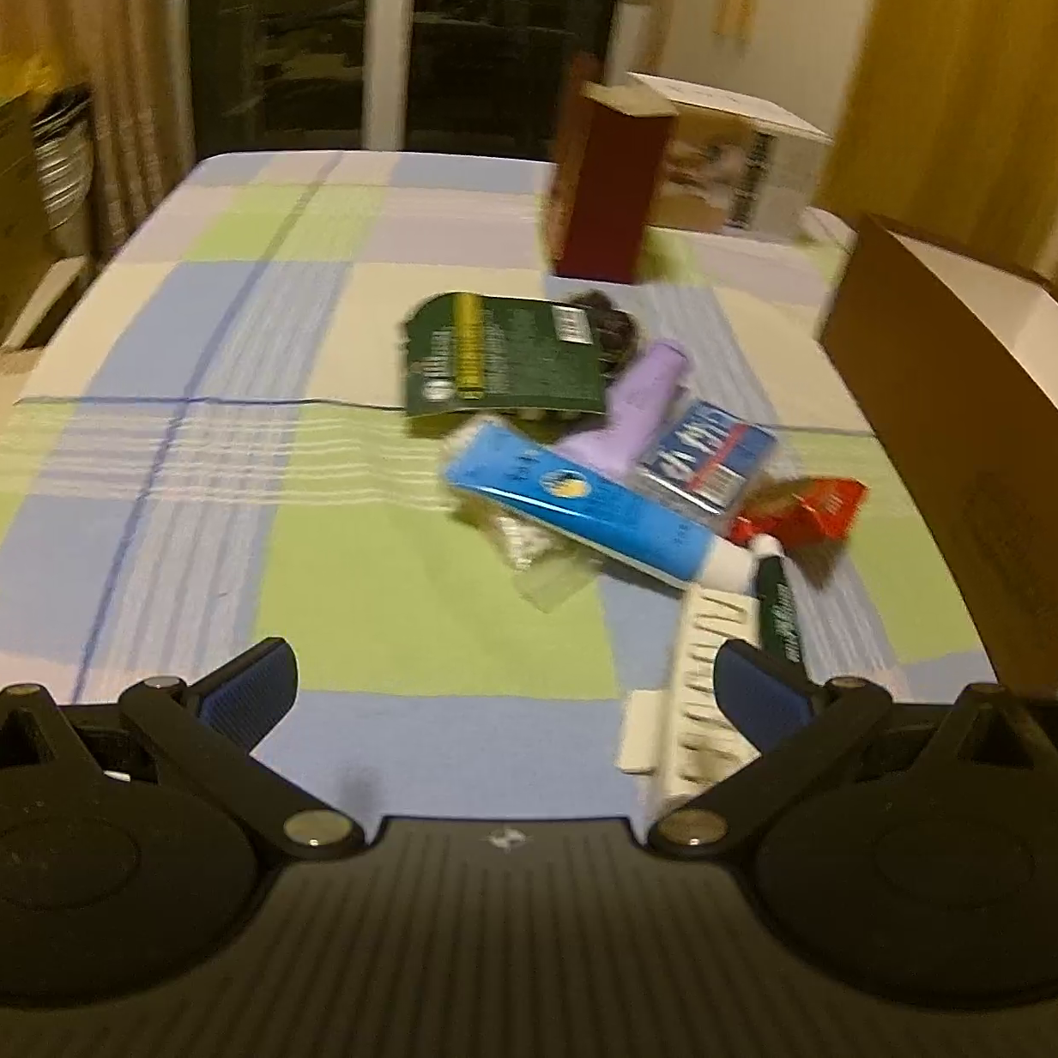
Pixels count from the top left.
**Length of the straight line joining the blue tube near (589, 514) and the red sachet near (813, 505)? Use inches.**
about 4.3 inches

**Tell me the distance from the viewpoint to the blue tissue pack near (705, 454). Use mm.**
about 311 millimetres

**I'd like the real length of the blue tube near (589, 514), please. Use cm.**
about 14.3 centimetres

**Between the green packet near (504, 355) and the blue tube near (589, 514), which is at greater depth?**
the green packet

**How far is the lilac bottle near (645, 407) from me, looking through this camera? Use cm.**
about 35.2 centimetres

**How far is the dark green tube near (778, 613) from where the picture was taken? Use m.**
about 0.268 metres

